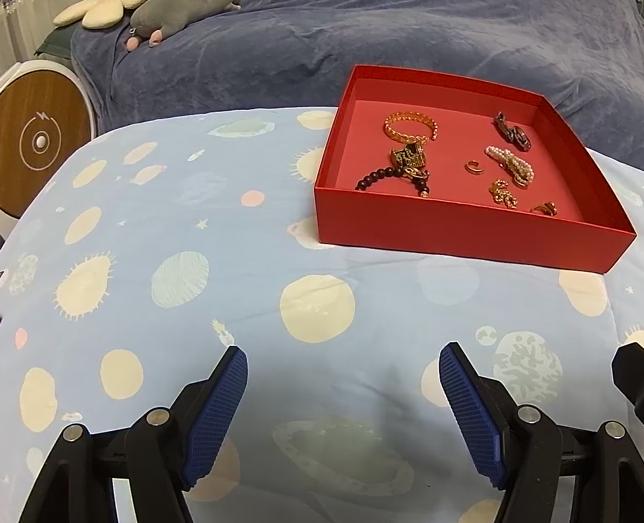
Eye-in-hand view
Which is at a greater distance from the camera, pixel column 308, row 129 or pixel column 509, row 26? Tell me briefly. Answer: pixel column 509, row 26
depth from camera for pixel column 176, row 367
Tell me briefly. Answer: It's about 176 mm away.
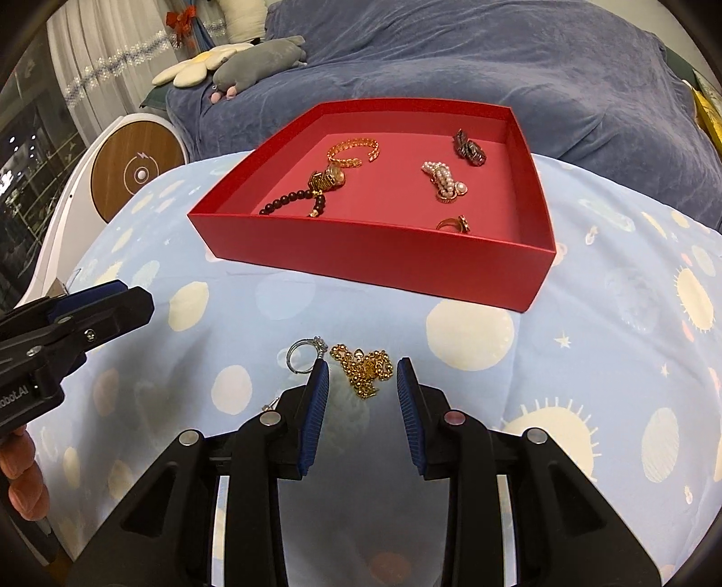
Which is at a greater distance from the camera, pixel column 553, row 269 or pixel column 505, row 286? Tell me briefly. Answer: pixel column 553, row 269
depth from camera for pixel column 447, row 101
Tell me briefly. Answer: It's about 251 mm away.
